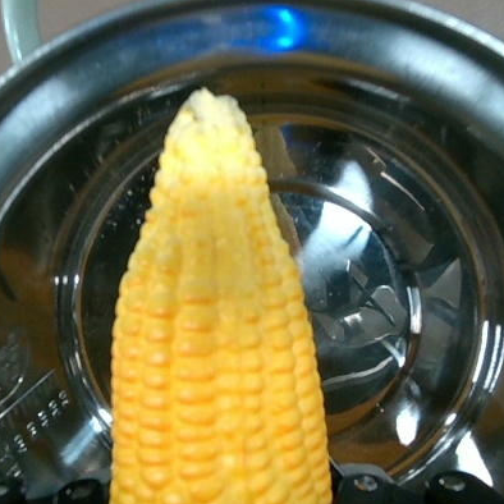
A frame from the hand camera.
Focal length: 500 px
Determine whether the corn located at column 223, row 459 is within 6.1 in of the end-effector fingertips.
yes
